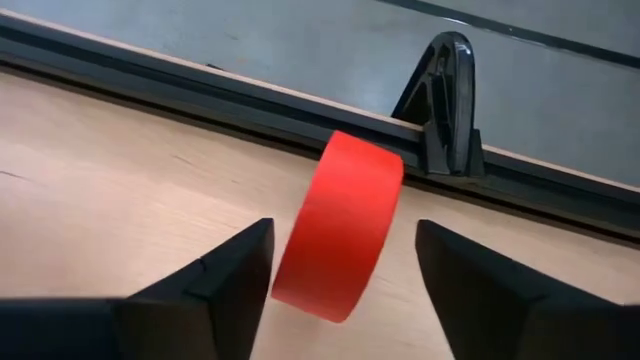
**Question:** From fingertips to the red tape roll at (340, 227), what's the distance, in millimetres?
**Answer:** 22 millimetres

